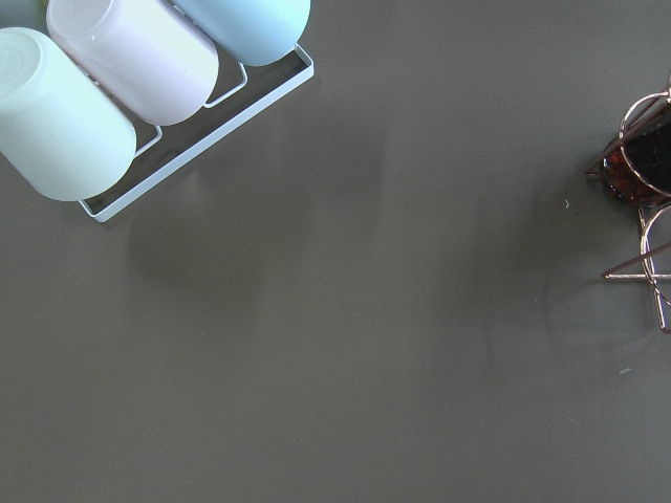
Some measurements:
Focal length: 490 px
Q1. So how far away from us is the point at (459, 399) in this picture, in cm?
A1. 36.0

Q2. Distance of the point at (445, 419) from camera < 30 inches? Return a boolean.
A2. true

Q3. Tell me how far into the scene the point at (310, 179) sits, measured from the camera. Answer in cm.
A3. 40.9

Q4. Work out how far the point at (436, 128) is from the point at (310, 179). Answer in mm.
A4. 118

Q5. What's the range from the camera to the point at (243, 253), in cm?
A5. 39.2

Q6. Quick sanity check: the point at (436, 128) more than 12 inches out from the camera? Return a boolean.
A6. true

